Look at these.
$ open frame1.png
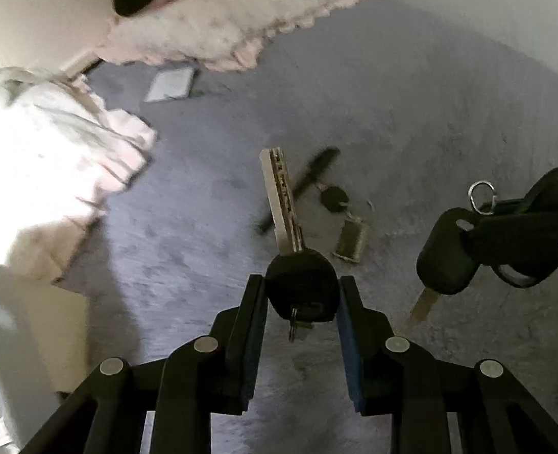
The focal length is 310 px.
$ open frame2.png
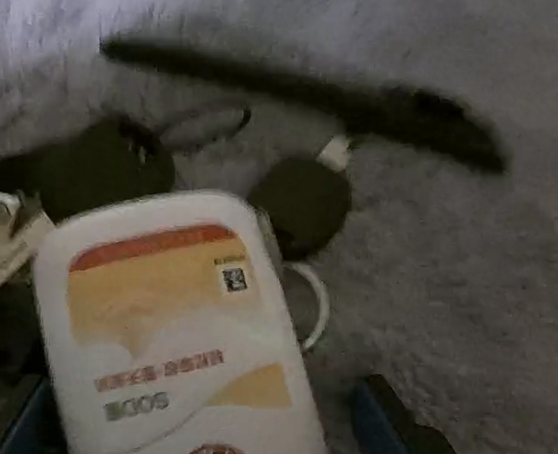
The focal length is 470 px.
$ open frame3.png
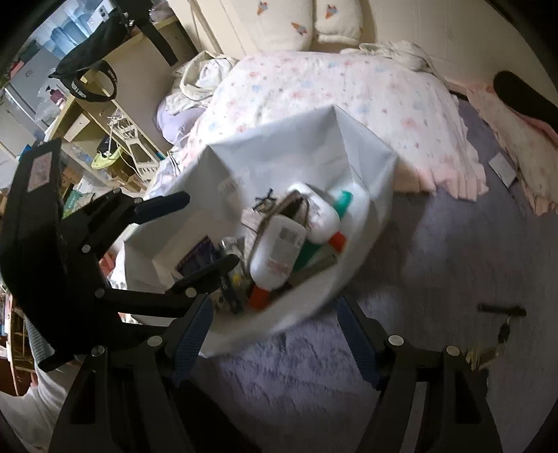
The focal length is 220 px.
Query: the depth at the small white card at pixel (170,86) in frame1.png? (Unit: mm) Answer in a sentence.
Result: Looking through the camera, the small white card at pixel (170,86) in frame1.png is about 467 mm away.
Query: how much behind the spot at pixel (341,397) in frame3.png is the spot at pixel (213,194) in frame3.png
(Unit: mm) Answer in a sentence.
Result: The depth gap between the spot at pixel (341,397) in frame3.png and the farther spot at pixel (213,194) in frame3.png is 78 mm.
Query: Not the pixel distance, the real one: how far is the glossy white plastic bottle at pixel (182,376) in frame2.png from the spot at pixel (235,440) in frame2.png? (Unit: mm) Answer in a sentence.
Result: The vector from the glossy white plastic bottle at pixel (182,376) in frame2.png to the spot at pixel (235,440) in frame2.png has a length of 18 mm.
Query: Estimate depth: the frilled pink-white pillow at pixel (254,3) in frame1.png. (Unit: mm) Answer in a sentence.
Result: The frilled pink-white pillow at pixel (254,3) in frame1.png appears at a camera distance of 497 mm.
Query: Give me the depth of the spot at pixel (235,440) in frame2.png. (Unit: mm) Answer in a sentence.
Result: From the look of it, the spot at pixel (235,440) in frame2.png is 88 mm from the camera.
